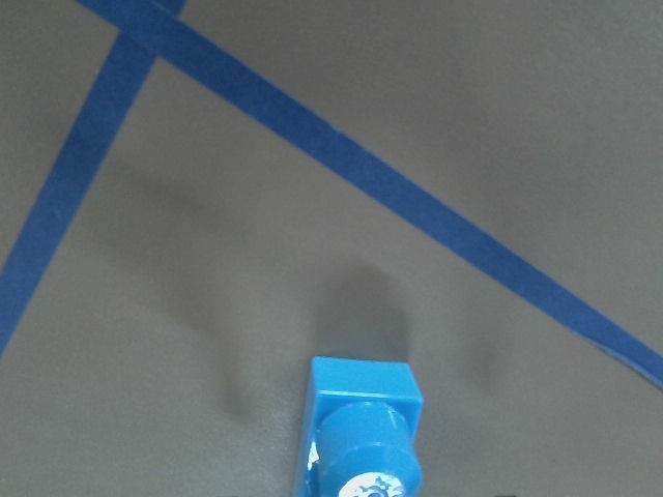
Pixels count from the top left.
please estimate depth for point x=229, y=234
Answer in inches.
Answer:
Depth: 5.3 in.
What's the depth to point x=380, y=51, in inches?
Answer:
That's 4.8 in.
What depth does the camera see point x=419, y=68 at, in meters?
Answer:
Roughly 0.124 m from the viewpoint.
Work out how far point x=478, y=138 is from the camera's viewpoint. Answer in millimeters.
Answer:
Maybe 132 mm.
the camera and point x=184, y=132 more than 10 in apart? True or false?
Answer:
false
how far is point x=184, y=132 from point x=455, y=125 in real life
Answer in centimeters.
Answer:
roughly 7.2 cm
